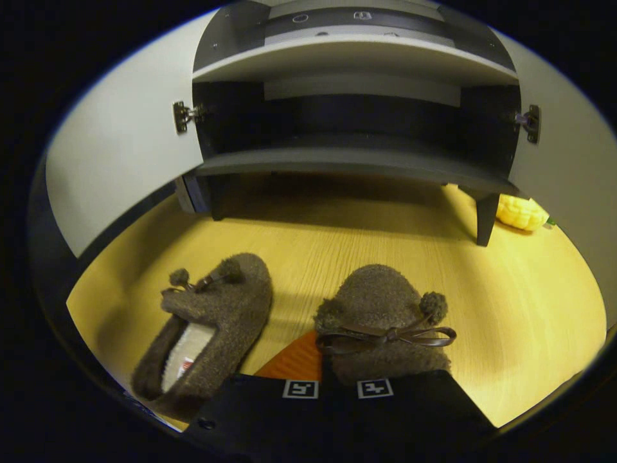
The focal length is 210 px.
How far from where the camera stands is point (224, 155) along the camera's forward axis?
1.026 feet

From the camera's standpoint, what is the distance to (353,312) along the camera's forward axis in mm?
122

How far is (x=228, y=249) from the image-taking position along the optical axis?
296 millimetres

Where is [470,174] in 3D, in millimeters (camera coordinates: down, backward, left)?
(-80, -177, -188)

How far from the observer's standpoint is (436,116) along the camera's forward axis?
33.4 centimetres

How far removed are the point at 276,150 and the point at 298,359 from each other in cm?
30.1

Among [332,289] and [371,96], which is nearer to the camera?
[332,289]

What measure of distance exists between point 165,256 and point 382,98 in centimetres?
57.7

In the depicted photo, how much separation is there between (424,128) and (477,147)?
162mm

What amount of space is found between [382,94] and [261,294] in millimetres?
500

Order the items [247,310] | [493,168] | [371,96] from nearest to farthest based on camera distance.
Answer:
[247,310]
[493,168]
[371,96]

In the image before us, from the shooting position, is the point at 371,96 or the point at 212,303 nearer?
the point at 212,303

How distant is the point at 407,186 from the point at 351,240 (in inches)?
9.46

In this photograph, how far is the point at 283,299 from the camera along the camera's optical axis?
8.35 inches

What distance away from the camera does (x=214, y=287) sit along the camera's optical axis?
0.16 meters

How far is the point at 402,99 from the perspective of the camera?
340 millimetres

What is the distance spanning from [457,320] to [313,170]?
0.816 ft

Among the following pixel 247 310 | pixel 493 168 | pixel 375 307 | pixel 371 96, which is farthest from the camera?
pixel 371 96

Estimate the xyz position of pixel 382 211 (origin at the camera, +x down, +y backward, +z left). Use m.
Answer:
(-0.039, -0.334, -0.127)

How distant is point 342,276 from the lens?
0.23m

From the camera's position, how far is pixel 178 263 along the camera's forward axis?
0.28 m

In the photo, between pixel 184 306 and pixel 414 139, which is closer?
pixel 184 306

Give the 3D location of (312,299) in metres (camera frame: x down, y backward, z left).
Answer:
(0.082, -0.208, -0.002)
